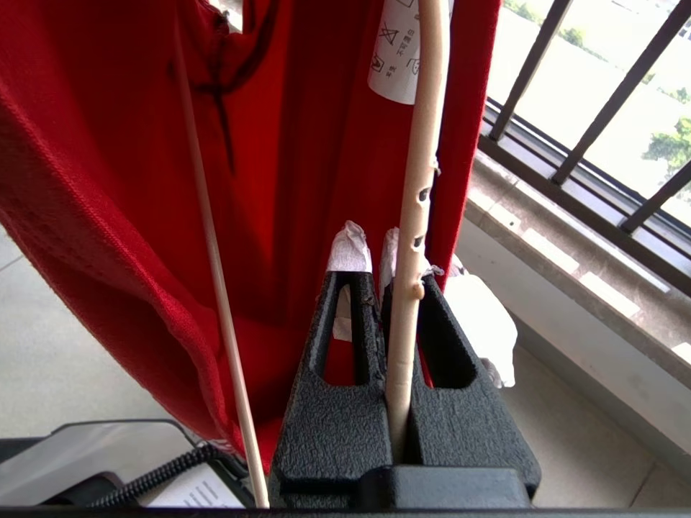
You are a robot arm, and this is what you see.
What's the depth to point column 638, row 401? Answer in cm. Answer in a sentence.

Looking through the camera, point column 638, row 401 is about 83.3 centimetres away.

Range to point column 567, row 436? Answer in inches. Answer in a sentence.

Point column 567, row 436 is at a depth of 35.5 inches.

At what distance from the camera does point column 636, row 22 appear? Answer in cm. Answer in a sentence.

The camera sees point column 636, row 22 at a depth of 58.7 centimetres.

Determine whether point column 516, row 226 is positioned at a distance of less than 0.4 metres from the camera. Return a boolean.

False

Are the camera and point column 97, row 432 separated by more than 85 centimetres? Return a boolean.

False

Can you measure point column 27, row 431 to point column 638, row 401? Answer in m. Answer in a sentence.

The estimated distance from point column 638, row 401 to point column 27, row 431 is 1.102 metres.

